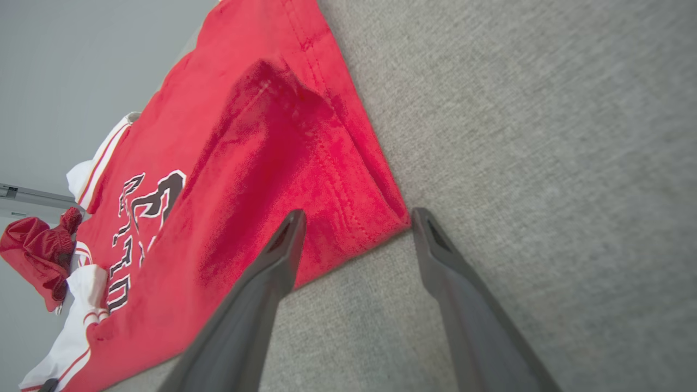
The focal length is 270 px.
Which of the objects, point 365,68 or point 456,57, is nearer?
point 456,57

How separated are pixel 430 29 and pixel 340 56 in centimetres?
4.2

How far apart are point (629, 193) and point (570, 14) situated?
0.188 ft

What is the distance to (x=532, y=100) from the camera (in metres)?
0.082

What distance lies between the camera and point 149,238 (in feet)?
0.683

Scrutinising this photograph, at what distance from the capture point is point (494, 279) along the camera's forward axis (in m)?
0.082

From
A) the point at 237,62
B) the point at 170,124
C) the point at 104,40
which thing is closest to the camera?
the point at 237,62

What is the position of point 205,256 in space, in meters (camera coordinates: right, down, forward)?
(-0.067, 0.029, 0.126)

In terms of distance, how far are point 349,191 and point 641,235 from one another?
0.284ft

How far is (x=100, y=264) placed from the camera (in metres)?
0.278

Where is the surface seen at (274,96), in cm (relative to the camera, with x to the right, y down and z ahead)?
(-2.9, -3.8, 10.4)

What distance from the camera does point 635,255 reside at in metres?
0.066

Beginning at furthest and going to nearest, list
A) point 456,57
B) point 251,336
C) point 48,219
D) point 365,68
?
point 48,219, point 365,68, point 456,57, point 251,336

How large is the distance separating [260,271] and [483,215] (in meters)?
0.071

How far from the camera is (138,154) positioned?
26.7cm

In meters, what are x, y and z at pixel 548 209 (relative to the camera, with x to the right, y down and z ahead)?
(0.058, 0.004, 0.076)

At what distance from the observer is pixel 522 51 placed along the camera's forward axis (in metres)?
0.085

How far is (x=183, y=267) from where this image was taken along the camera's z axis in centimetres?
14.6

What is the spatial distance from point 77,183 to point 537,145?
0.478 meters

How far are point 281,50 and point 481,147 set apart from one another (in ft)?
0.387

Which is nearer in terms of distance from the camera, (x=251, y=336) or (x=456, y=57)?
(x=251, y=336)

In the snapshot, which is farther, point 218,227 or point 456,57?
point 218,227

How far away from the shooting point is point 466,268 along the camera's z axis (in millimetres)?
75
